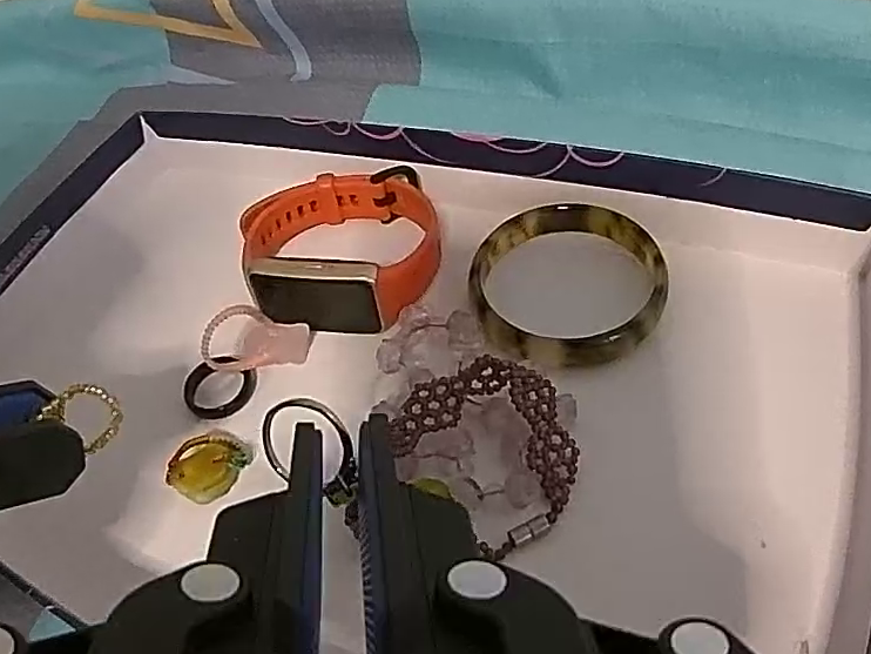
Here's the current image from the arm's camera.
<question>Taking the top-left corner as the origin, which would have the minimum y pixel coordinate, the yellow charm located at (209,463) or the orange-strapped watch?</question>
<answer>the orange-strapped watch</answer>
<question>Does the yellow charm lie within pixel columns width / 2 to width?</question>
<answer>no</answer>
